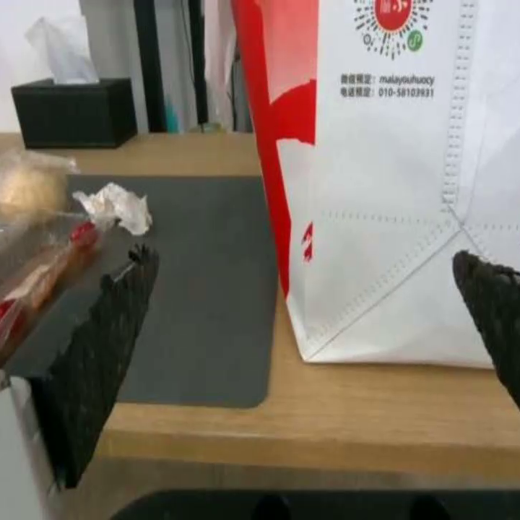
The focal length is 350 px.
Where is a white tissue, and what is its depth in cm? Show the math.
Position in the image: (113, 203)
Endpoints: (73, 192), (151, 217)
Span in the image = sqrt((151 - 73)^2 + (217 - 192)^2) = 82 px
True span ≈ 10.2 cm
Depth = focal length * true span / span in the image = 350 * 10.2 / 82 = 43.5 cm
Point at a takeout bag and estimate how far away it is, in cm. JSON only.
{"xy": [427, 131], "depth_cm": 22.3}
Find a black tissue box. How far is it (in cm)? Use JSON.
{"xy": [59, 116], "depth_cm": 74.5}
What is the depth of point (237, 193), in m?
0.561
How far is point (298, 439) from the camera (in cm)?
23.5
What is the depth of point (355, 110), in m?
0.229
